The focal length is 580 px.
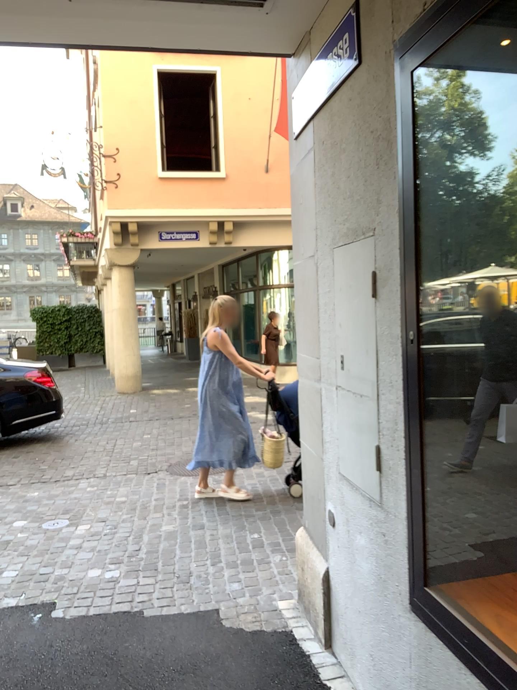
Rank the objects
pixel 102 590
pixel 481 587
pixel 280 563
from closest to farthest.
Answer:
pixel 481 587, pixel 102 590, pixel 280 563

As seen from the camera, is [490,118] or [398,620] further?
[398,620]

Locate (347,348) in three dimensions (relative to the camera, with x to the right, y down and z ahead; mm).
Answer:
(328, 18, 2162)

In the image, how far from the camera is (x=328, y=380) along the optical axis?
2.39 meters

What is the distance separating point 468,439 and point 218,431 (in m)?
3.24

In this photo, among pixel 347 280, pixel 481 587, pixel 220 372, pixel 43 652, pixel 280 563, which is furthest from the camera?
pixel 220 372

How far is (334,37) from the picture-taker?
2.09m

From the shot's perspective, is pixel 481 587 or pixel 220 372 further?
pixel 220 372

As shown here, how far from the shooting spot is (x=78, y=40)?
7.51 ft

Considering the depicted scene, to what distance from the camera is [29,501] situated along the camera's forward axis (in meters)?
4.86

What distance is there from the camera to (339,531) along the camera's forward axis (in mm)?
2352

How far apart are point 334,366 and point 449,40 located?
1.24 meters

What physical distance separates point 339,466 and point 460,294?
93 cm

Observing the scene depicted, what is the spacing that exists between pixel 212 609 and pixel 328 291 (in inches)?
69.6

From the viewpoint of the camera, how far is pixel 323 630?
2.53 m

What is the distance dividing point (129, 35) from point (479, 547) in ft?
7.43

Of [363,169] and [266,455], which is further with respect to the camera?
[266,455]

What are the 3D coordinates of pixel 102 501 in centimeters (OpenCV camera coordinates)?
(-131, 132, 481)

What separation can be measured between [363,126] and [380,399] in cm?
89

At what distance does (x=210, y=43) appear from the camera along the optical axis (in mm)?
2396

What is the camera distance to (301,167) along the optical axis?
2607 millimetres

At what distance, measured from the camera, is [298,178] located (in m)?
2.66

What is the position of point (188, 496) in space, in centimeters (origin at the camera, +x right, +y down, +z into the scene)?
(-61, 131, 494)
